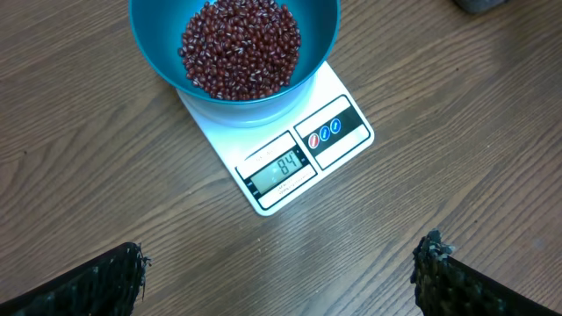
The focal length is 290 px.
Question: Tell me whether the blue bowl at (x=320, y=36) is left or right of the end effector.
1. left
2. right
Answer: 2.

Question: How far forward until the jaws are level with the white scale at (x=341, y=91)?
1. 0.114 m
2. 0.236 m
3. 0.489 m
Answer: 2.

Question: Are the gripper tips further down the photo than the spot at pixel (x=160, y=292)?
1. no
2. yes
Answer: 1.

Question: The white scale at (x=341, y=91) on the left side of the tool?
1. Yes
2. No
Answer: 2.

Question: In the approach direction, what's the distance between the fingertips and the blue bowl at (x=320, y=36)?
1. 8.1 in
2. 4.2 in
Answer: 1.

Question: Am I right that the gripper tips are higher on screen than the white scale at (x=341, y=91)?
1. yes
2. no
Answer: 2.

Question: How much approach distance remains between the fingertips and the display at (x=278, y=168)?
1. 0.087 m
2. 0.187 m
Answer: 2.

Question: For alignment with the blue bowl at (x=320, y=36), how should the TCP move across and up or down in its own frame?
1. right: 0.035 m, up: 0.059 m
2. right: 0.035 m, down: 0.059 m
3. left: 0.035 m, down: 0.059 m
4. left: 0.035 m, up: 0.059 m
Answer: 1.

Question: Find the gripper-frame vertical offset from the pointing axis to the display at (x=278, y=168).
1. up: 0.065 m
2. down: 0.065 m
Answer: 2.

